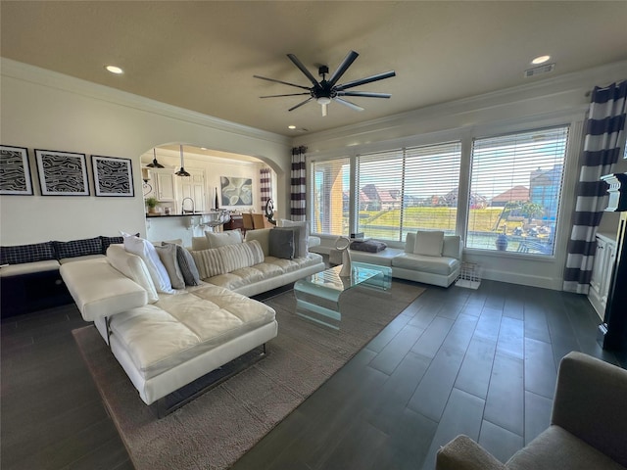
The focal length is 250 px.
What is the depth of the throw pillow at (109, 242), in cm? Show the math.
Opposite edges: (99, 237), (123, 237)
True size ≈ 35.3 cm
Size in pixels = 123 − 99 = 24 px
Depth = focal length × true size / size in pixels = 250 × 35.3 / 24 = 367.7 cm
